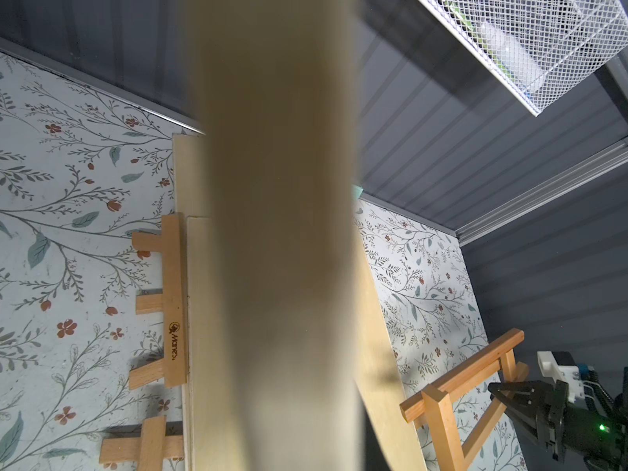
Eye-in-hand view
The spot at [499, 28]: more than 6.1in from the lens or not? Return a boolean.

True

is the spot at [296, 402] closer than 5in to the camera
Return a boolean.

True

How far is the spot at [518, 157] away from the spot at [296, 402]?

About 28.4in.

